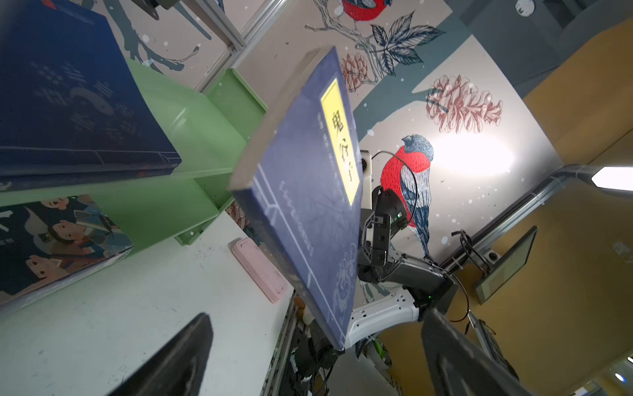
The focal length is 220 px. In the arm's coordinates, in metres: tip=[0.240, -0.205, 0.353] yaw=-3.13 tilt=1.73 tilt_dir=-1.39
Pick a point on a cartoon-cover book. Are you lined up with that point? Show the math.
Cartoon-cover book: at (51, 240)
Where the gripper would land if lowered straight down: below the picture
Offset right in the picture ~ -0.161 m
Offset up in the picture ~ 0.118 m
Picture right, in the arm's axes = (cos(yaw), sin(yaw)) = (cos(-3.13), sin(-3.13)) = (-1.000, -0.012)
Picture up, in the arm's axes = (-sin(yaw), cos(yaw)) = (0.012, -1.000)
Move = offset right * picture right + offset up * picture up = -0.161 * (-1.000, -0.012) + 0.118 * (0.012, -1.000) = (0.162, -0.116) m
New position = tip + move = (0.240, -0.205) + (0.162, -0.116) = (0.402, -0.321) m
Length of the move = sqrt(0.162**2 + (-0.116)**2) = 0.199 m
Lined up (within 0.02 m)? 0.199 >= 0.02, so no
